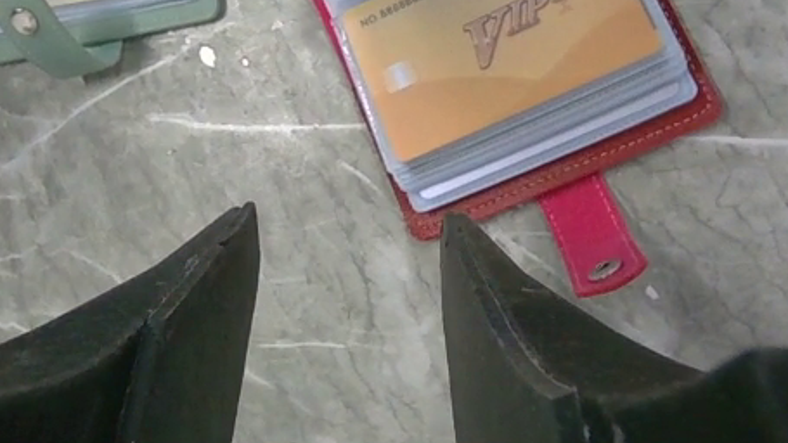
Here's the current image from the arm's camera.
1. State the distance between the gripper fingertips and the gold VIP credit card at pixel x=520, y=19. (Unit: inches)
4
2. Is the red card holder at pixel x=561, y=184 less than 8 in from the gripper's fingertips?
Yep
